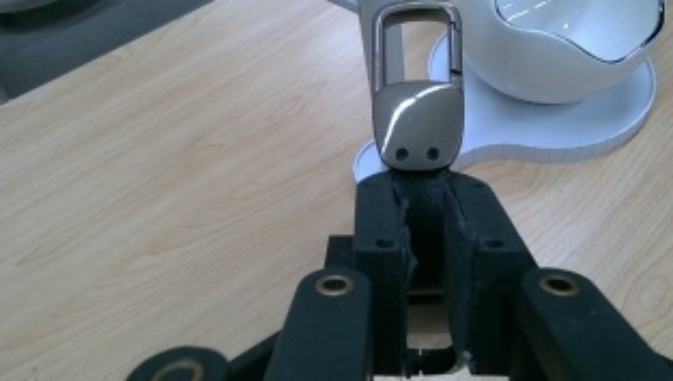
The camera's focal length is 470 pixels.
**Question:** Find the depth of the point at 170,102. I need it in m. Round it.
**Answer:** 0.40

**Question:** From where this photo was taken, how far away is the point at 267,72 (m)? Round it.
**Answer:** 0.40

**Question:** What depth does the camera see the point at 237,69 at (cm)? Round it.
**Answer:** 41

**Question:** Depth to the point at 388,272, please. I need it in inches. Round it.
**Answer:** 3

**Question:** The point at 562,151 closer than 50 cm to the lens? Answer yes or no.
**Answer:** Yes

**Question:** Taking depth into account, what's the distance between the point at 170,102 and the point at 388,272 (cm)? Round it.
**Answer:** 36

